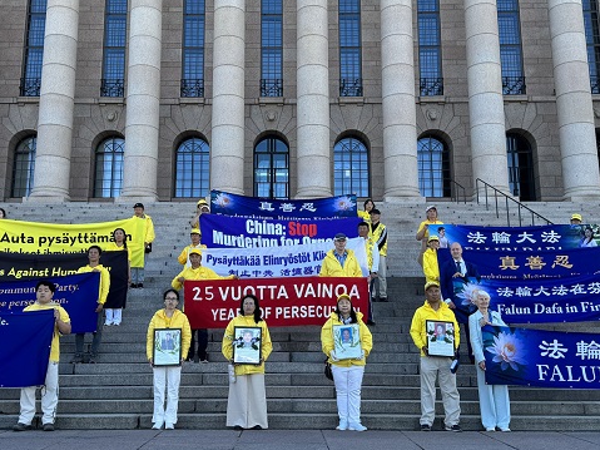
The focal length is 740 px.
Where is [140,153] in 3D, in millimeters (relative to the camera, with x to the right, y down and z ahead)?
(-6165, -2767, 28266)

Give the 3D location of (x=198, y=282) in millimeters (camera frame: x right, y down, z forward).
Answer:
(-1863, 1052, 13491)

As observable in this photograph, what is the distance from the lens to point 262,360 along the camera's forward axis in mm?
11134

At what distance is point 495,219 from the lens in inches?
934

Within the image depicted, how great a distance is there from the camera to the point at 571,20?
29.5 meters

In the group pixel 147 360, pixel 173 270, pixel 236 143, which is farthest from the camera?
pixel 236 143

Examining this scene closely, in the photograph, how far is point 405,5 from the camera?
29.7m

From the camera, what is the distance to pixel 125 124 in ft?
100

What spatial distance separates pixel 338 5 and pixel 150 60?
32.0 feet

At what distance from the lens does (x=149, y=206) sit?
25.0 metres

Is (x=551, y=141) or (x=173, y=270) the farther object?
(x=551, y=141)

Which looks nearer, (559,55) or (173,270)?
(173,270)

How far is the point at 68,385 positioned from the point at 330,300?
481cm

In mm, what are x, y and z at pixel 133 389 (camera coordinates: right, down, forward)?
(-2752, 2703, 12169)

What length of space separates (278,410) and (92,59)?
25.4m

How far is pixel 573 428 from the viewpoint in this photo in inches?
445

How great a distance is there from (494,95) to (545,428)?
64.2 ft

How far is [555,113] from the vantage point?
108ft

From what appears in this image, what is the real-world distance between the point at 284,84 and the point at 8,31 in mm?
12880

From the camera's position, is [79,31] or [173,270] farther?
[79,31]

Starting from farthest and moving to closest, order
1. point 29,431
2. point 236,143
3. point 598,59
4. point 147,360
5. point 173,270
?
point 598,59 → point 236,143 → point 173,270 → point 147,360 → point 29,431

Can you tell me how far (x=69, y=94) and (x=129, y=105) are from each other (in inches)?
101

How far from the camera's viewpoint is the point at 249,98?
108 feet
